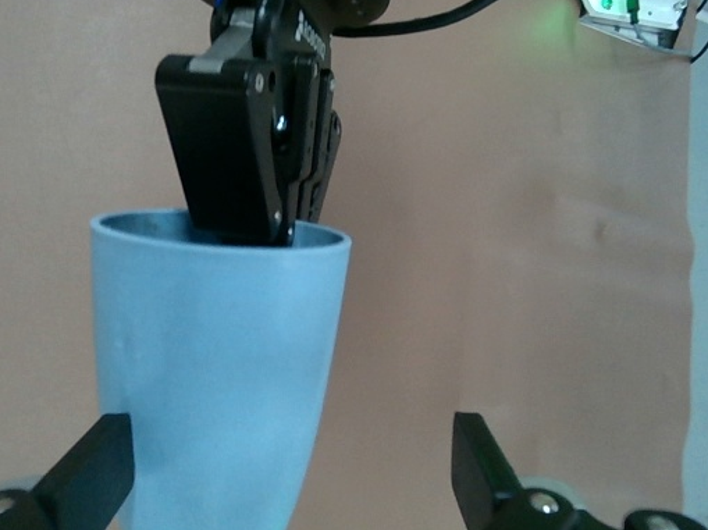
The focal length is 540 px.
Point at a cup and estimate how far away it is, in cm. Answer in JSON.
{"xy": [216, 333], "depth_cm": 13.5}
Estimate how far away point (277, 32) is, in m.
0.159
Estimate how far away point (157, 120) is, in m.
0.512
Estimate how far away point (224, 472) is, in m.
0.149
